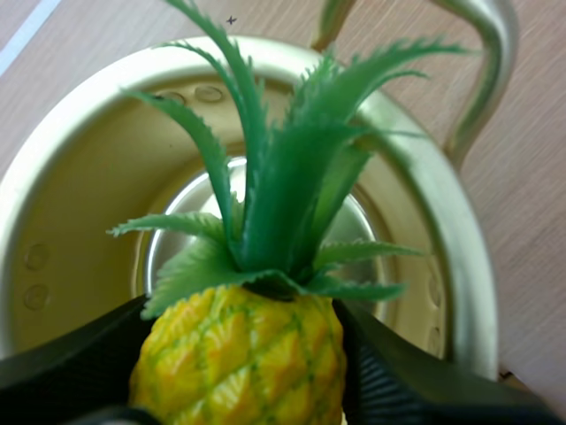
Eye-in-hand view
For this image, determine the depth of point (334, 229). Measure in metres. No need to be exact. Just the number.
0.16
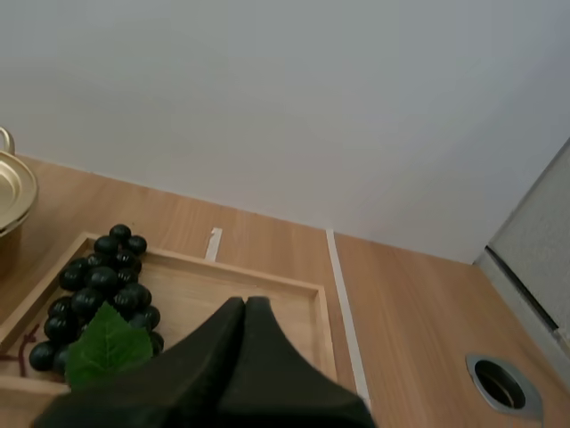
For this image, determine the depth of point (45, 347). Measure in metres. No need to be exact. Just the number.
0.24
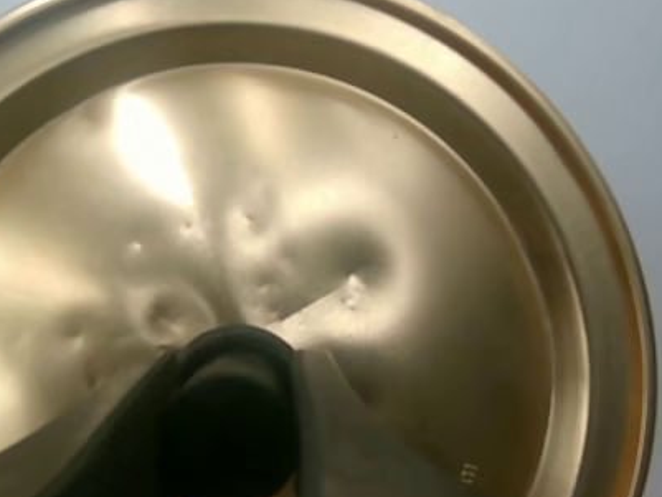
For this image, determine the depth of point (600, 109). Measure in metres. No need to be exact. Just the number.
0.43
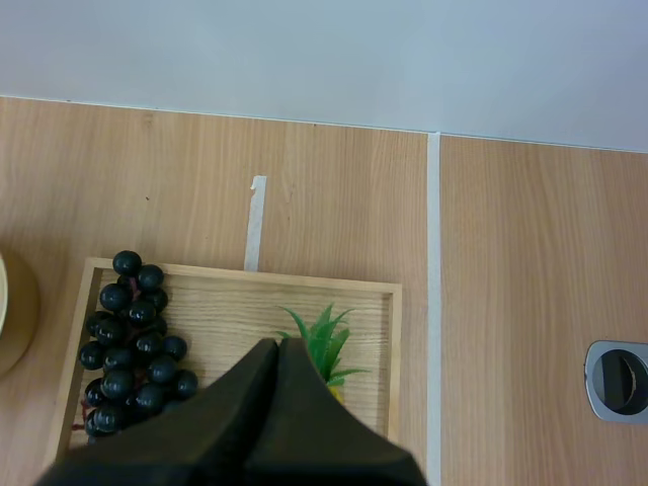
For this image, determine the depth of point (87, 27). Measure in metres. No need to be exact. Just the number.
0.27
